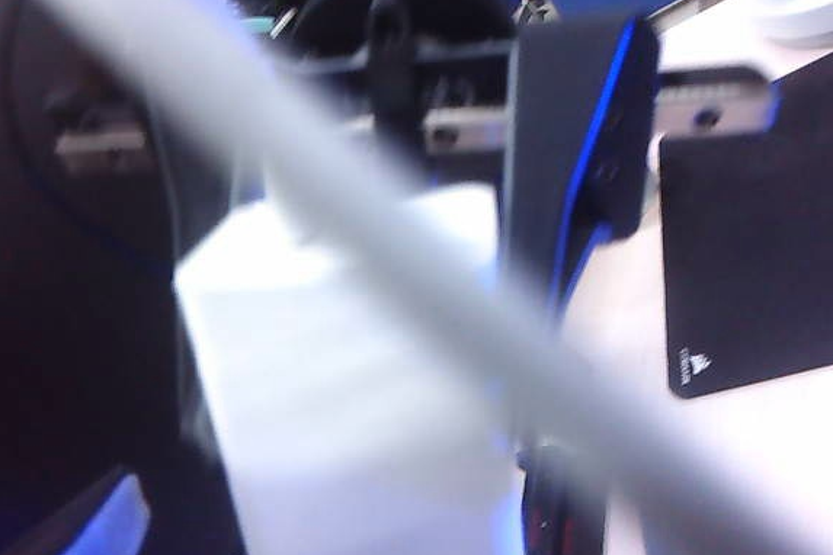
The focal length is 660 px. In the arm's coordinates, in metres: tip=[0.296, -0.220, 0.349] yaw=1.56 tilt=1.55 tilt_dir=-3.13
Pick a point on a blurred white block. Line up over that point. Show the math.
Blurred white block: pixel (352, 374)
Where the gripper would land: (385, 479)
Offset right in the picture ≈ 0.010 m (measured parallel to the ground, though from here the point appears left of the landing spot)
Offset up in the picture ≈ 0.002 m
Picture right, in the arm's axes = (cos(yaw), sin(yaw)) = (cos(1.56), sin(1.56)) = (0.011, 1.000)
Picture up, in the arm's axes = (-sin(yaw), cos(yaw)) = (-1.000, 0.011)
Move = offset right × picture right + offset up × picture up = 0.010 × (0.011, 1.000) + 0.002 × (-1.000, 0.011) = (-0.002, 0.010) m
Target = tip + move = (0.296, -0.220) + (-0.002, 0.010) = (0.294, -0.210) m
Distance to move = √((-0.002)² + 0.010²) = 0.010 m
Lined up before moving (within 0.02 m)? 0.010 < 0.02, so yes
